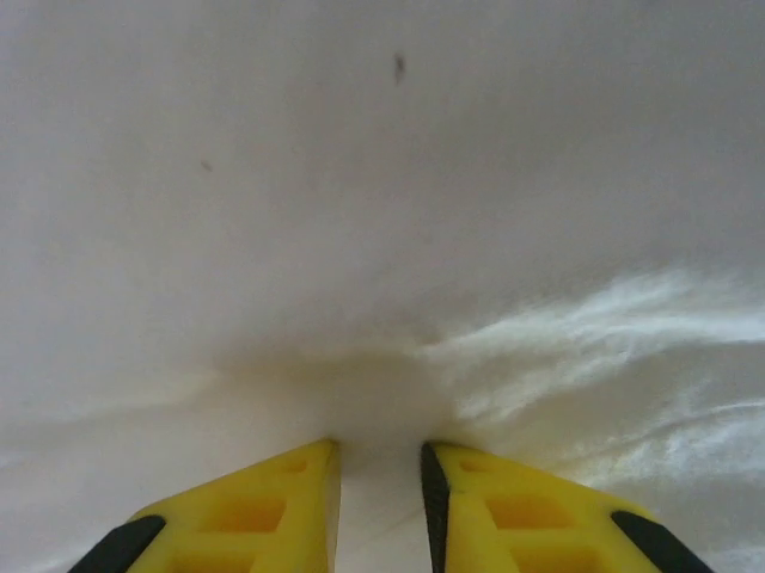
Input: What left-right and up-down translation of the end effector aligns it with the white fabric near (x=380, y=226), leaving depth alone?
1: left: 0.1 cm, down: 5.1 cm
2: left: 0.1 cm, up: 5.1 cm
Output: 2: left: 0.1 cm, up: 5.1 cm
